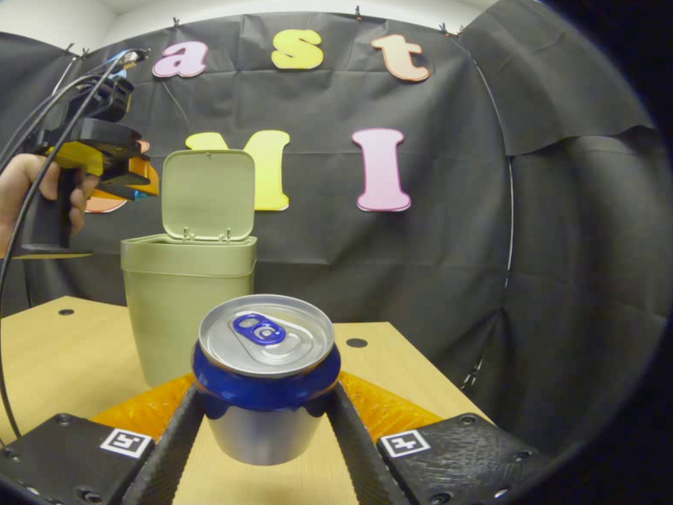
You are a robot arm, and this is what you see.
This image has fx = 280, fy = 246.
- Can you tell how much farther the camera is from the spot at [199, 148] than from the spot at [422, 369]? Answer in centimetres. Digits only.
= 21.9
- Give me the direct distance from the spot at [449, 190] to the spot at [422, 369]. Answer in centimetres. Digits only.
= 59.0
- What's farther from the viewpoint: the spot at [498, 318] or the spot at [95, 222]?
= spot at [498, 318]
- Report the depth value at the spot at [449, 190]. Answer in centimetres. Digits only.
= 80.9
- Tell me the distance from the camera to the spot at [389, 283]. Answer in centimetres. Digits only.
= 84.7
